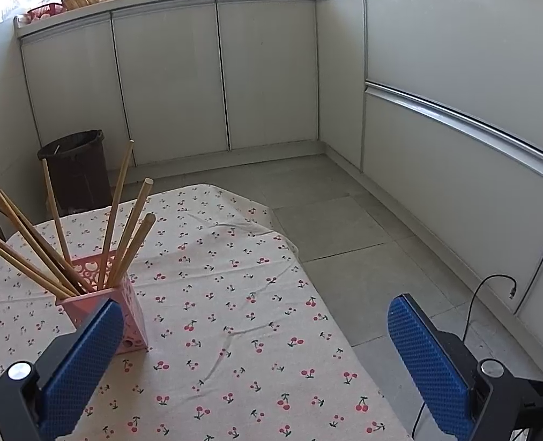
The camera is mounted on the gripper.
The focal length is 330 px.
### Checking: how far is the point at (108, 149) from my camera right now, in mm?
1215 mm

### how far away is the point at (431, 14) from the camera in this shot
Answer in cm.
58.9 cm

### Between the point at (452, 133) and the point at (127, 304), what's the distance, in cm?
72.0 cm

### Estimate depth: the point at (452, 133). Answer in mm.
658 mm

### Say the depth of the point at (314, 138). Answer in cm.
144.7 cm

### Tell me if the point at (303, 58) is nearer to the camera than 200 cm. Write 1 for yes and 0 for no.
1

